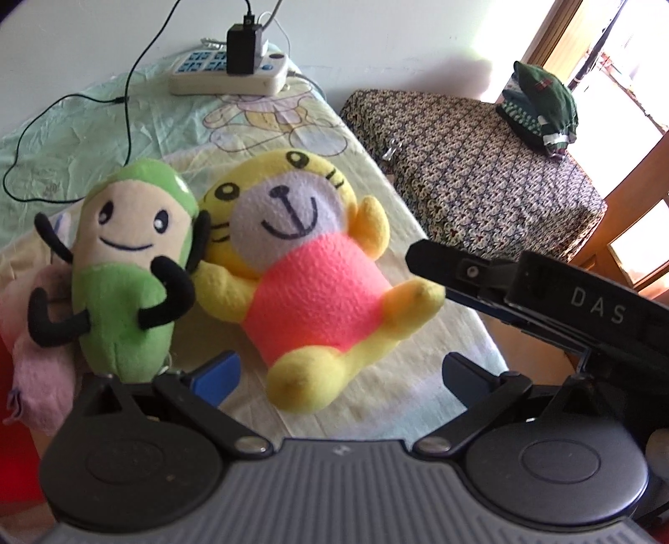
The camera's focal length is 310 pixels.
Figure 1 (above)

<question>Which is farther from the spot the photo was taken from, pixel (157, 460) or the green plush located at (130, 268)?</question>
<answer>The green plush located at (130, 268).</answer>
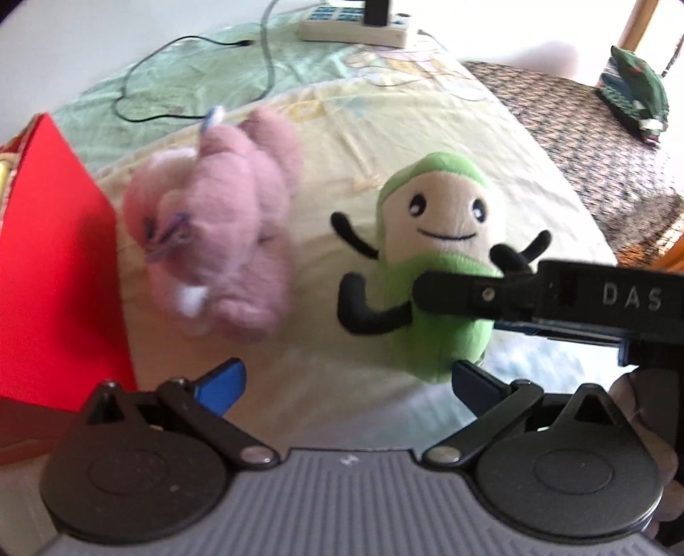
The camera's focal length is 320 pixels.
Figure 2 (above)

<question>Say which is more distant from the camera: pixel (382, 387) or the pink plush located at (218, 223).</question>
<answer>Pixel (382, 387).</answer>
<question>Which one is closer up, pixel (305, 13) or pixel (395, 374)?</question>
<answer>Pixel (395, 374).</answer>
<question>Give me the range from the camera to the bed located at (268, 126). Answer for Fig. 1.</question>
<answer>327 mm.</answer>
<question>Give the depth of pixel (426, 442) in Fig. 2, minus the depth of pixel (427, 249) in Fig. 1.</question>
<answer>24 mm.</answer>
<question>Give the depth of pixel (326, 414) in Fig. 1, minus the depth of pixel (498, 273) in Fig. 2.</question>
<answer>57 mm.</answer>
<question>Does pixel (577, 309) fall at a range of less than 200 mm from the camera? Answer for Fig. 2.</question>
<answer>Yes.</answer>
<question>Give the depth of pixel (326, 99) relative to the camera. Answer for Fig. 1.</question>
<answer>658 mm.</answer>
